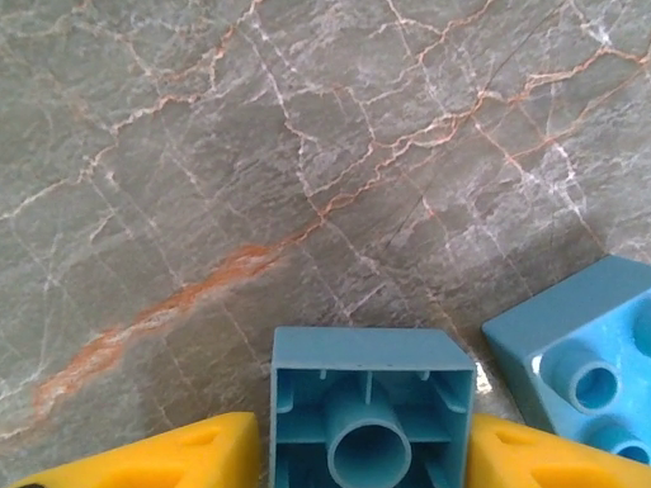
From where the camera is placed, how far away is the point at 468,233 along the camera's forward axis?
97 millimetres

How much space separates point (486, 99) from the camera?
0.093 meters

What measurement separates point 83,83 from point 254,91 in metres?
0.029

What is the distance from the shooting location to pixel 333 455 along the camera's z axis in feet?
0.246

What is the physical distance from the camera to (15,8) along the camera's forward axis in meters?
0.086

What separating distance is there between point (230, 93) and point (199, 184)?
17 mm

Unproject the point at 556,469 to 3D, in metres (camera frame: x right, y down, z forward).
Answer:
(0.033, 0.032, 0.068)

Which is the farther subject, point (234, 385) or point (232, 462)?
point (234, 385)

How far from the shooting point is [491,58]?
9.2cm

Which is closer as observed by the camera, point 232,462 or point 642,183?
point 232,462

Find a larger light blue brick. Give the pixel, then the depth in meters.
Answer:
[622,384], 0.078 meters

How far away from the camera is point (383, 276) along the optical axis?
97 millimetres

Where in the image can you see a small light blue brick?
[368,448]

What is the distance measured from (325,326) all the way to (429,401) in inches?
0.95

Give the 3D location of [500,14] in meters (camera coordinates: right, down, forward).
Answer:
(0.033, -0.043, 0.091)

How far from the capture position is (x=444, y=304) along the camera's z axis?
9.9cm

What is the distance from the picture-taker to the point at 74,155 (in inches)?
3.53
